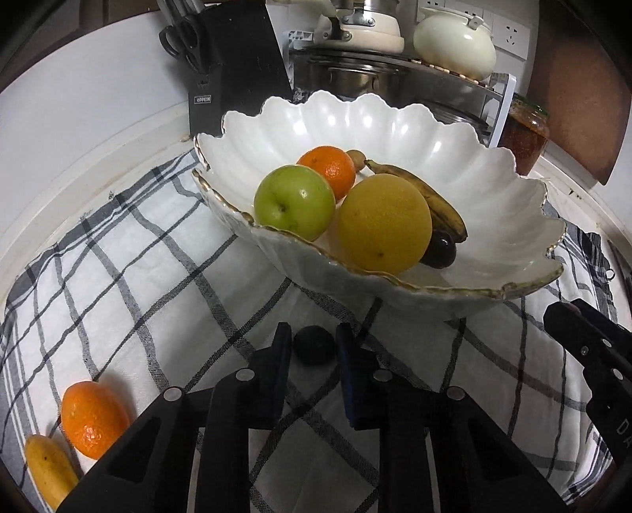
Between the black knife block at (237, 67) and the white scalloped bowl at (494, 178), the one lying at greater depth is the black knife block.
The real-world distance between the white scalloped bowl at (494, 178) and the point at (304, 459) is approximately 27.7cm.
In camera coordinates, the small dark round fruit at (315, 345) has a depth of 11.4cm.
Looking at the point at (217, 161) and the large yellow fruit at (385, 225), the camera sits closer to the large yellow fruit at (385, 225).
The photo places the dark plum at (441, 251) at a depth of 13.8cm.
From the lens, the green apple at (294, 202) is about 12.6cm away.
